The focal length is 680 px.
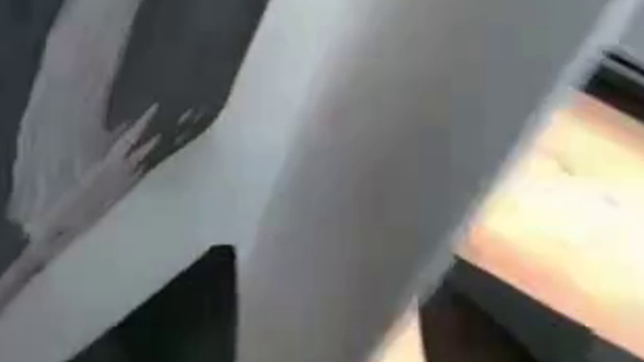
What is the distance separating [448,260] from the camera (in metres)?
0.098

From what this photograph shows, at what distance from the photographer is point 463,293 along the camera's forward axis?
0.288ft

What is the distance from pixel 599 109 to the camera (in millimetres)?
360

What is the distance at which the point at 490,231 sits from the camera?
0.283 m

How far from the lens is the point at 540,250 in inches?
11.36

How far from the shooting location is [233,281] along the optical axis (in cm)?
9.3

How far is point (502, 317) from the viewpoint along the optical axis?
0.266 ft

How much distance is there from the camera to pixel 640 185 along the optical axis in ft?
1.116
